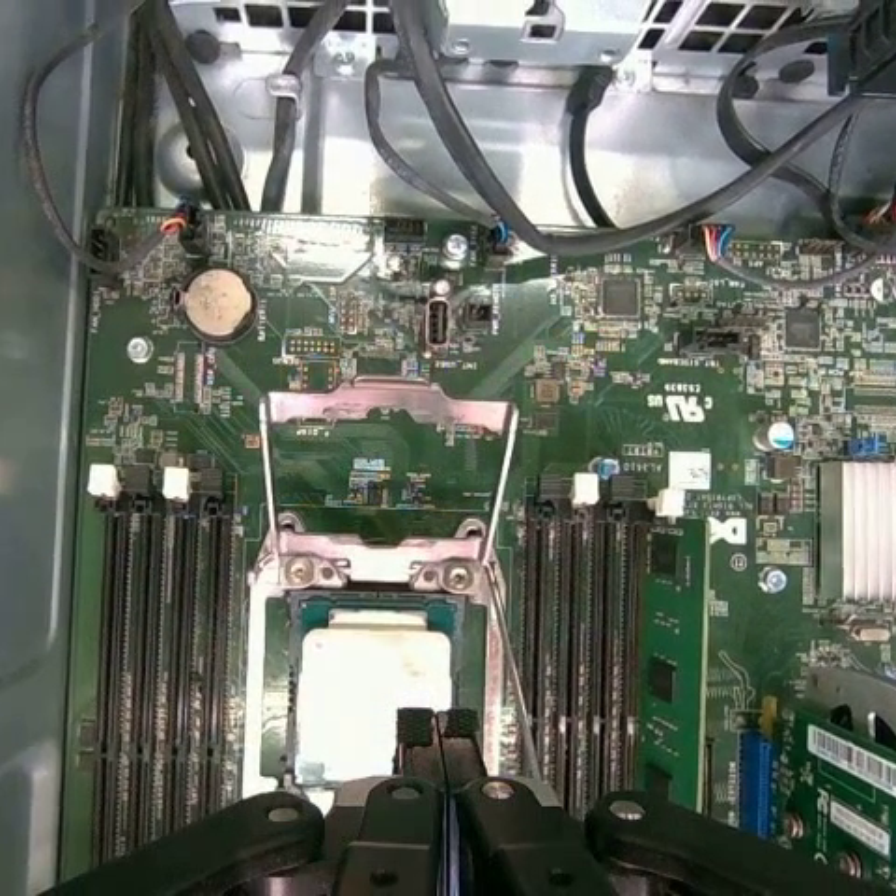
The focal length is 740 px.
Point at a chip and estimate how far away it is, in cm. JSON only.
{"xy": [363, 693], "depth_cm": 21.1}
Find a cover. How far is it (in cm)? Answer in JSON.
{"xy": [389, 406], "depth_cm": 22.3}
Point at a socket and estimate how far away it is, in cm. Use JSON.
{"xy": [363, 572], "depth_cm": 21.6}
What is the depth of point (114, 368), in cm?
22.2
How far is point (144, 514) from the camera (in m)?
0.210
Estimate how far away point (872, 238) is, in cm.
22.5
